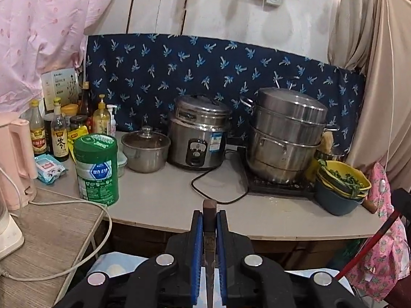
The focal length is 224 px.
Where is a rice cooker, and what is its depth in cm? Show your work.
Position in the image: (199, 136)
Edges: (168, 129), (225, 135)
Span in the image = sqrt((225 - 168)^2 + (135 - 129)^2) = 57 px
True span ≈ 22.3 cm
Distance from the camera = focal length * true span / span in the image = 224 * 22.3 / 57 = 87.6 cm
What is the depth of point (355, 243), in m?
0.828
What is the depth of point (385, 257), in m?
0.721
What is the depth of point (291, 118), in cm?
70.2
